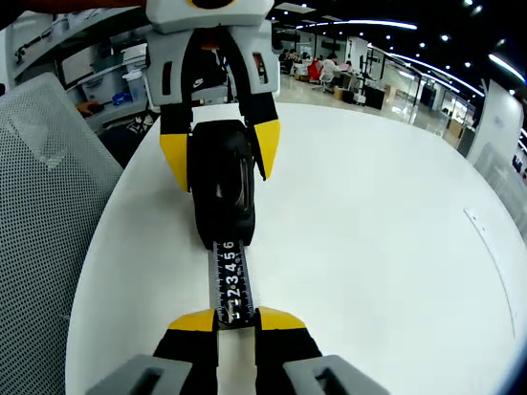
### How far from the camera would you say the tape measure is? Report lengths in mm.
Roughly 119 millimetres

### Set the gripper width for the tape measure: how wide is it? Report lengths in mm.
Roughly 24 millimetres

